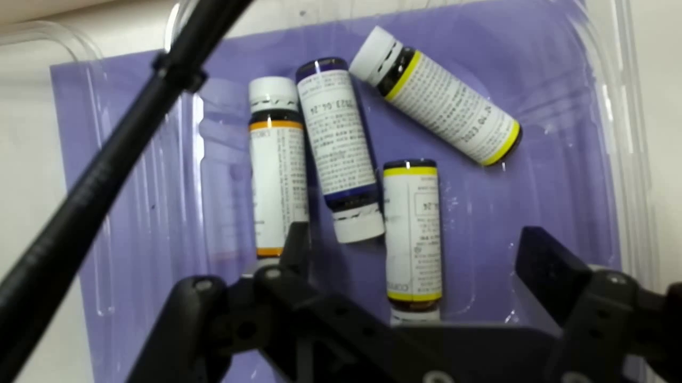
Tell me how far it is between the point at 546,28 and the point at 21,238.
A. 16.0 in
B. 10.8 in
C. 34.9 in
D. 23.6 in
B. 10.8 in
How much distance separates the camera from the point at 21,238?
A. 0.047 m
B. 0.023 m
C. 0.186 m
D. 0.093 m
C. 0.186 m
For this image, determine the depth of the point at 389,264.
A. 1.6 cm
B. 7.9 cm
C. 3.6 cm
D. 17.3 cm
D. 17.3 cm
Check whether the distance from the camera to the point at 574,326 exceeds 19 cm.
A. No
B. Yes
A. No
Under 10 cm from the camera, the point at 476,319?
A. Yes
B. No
B. No
